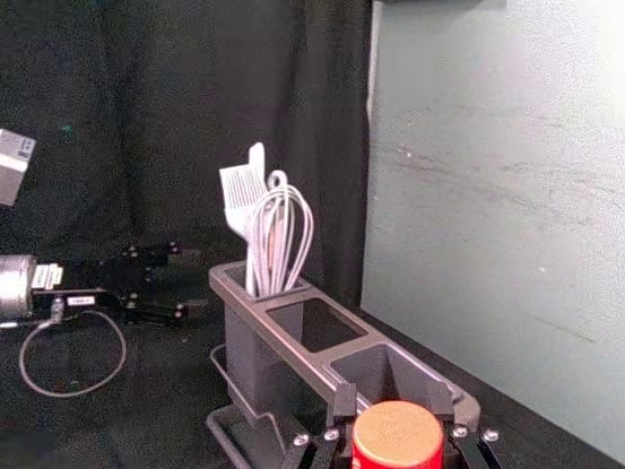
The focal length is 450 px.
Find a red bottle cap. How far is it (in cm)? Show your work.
Position in the image: (396, 445)
Opposite edges: (353, 447), (444, 447)
Apparent span = 444 − 353 = 91 px
Actual span ≈ 2.5 cm
Depth = focal length × actual span ÷ apparent span = 450 × 2.5 ÷ 91 = 12.4 cm
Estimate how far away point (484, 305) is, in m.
0.852
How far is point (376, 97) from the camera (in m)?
0.963
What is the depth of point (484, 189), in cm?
80.8
